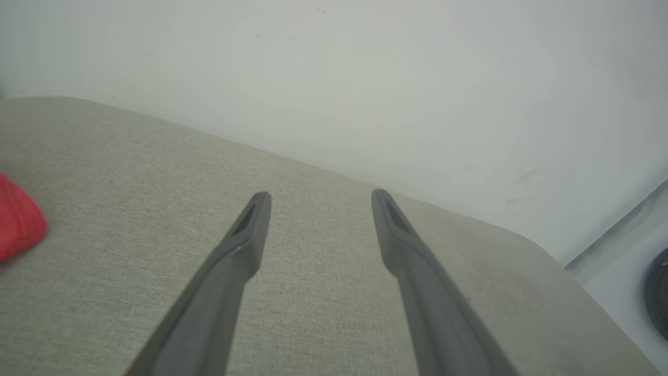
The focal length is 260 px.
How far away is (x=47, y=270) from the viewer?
0.579ft

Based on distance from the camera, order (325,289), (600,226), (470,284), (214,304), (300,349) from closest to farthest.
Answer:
(214,304) → (300,349) → (325,289) → (470,284) → (600,226)

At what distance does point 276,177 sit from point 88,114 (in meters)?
0.290

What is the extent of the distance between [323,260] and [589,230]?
1185 mm

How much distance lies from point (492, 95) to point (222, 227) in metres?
0.682

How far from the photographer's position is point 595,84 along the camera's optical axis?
2.102 feet

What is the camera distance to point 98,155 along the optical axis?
29.1 centimetres

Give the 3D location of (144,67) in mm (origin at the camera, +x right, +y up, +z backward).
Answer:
(-399, 241, -535)

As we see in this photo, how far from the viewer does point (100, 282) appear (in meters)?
0.185

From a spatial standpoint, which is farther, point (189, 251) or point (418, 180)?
point (418, 180)

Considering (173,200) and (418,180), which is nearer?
(173,200)

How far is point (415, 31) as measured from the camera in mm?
543

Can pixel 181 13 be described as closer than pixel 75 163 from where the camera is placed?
No

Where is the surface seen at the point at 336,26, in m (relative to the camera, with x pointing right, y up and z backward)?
(0.009, 0.317, -0.526)

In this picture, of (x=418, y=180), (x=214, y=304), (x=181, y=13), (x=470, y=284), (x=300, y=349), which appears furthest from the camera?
(x=418, y=180)

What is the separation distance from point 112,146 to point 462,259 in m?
0.511

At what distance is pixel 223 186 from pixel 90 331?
0.617 feet

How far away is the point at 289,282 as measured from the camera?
0.803 ft

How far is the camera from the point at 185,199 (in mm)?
281

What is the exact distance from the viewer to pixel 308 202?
364 mm

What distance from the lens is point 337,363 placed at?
8.03 inches

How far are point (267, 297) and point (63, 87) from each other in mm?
699

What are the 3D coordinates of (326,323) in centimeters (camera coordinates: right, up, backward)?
(-0.4, -12.7, -22.6)
